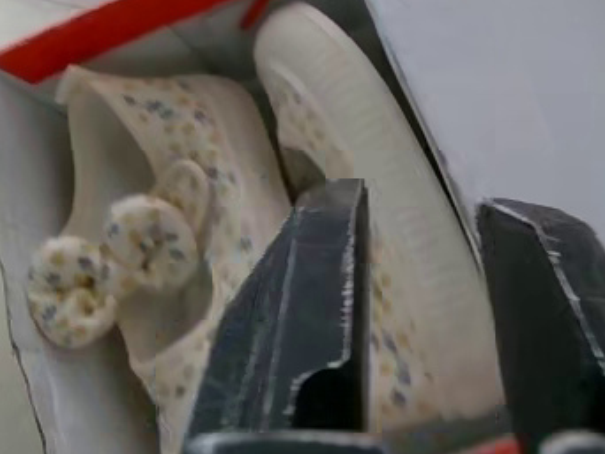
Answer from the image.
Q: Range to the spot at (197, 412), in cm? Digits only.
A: 6.5
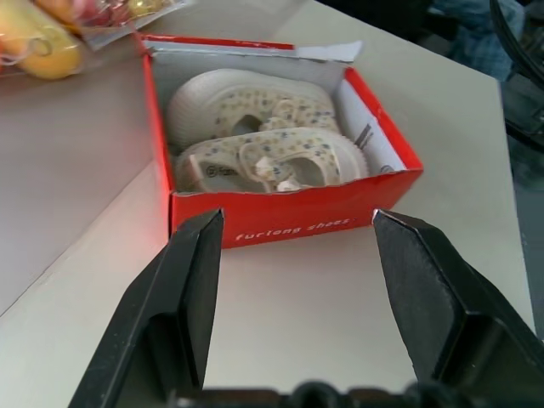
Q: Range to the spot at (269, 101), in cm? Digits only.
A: 29.6
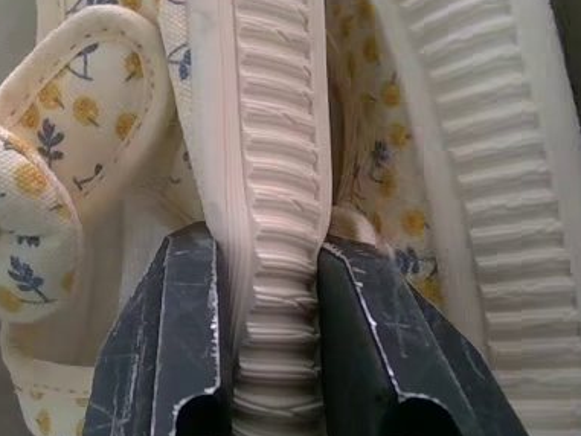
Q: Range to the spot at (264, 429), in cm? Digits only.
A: 8.0
